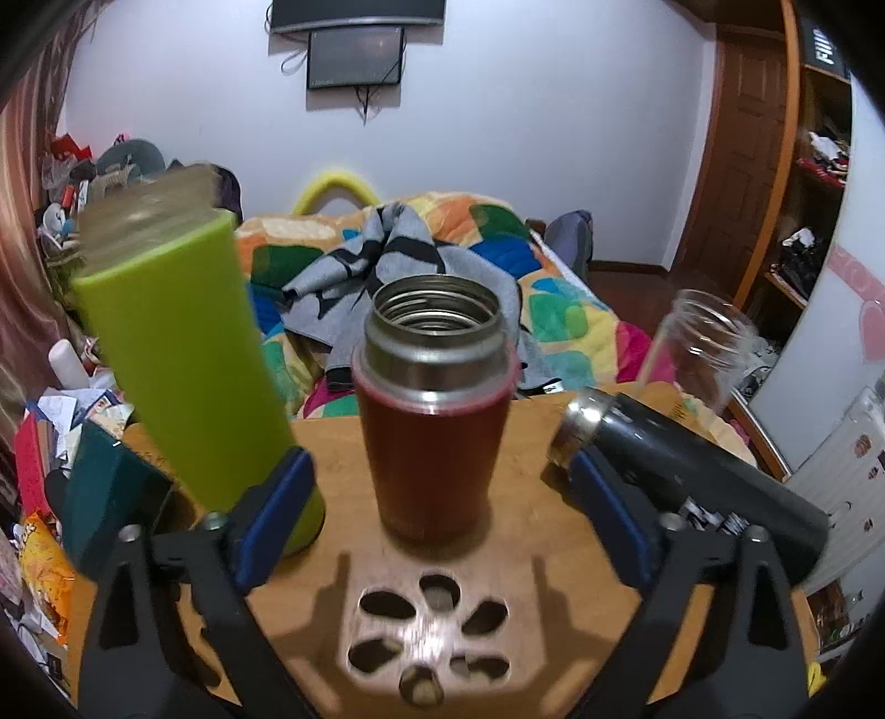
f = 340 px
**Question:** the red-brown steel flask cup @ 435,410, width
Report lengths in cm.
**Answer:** 5.2 cm

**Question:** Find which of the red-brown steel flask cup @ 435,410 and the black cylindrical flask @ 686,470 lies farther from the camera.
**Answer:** the black cylindrical flask

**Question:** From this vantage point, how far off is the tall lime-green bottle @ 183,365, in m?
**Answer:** 0.078 m

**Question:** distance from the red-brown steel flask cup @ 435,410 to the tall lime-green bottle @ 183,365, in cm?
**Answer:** 7.7 cm

